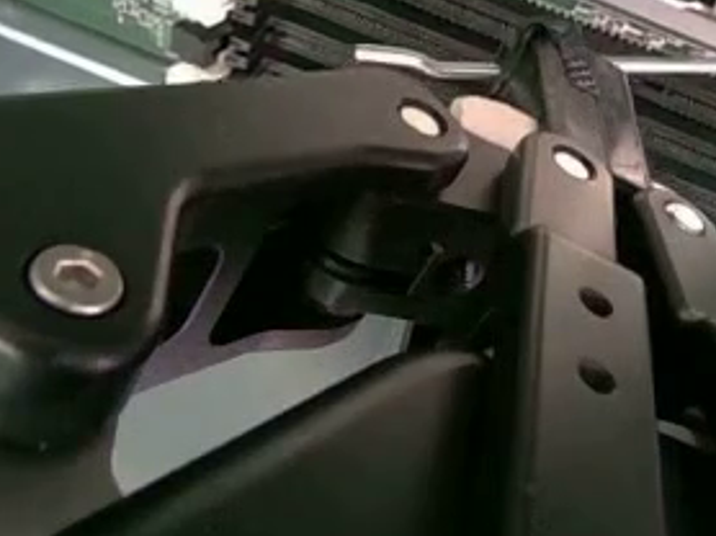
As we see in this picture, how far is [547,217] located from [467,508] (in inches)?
1.63

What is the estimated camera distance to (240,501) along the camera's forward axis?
0.236 ft

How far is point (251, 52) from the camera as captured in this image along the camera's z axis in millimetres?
190

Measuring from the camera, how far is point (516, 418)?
0.261 feet

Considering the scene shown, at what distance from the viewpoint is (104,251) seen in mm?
81

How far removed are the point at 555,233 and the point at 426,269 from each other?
0.019 metres

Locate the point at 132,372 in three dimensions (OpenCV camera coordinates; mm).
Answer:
(-16, 7, 77)

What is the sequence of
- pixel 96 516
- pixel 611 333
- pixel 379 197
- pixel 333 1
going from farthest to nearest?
pixel 333 1 > pixel 379 197 > pixel 611 333 > pixel 96 516

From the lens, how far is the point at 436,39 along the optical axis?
0.595ft

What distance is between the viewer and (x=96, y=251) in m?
0.081

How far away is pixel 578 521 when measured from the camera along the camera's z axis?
0.235ft

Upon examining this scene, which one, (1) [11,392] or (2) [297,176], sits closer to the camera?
(1) [11,392]

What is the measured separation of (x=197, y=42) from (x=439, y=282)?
8.3 centimetres

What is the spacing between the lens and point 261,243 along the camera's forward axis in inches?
4.37

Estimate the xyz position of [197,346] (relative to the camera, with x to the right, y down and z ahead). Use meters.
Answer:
(-0.017, 0.008, 0.113)

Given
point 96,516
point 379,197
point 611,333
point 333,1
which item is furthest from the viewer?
point 333,1

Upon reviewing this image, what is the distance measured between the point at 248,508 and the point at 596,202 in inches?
2.44

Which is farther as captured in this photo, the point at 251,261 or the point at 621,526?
the point at 251,261

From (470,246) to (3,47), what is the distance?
0.130m

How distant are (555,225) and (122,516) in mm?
57

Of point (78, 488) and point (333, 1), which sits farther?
point (333, 1)

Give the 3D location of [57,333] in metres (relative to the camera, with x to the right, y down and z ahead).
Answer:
(-0.020, 0.004, 0.074)

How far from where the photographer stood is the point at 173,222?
0.289ft
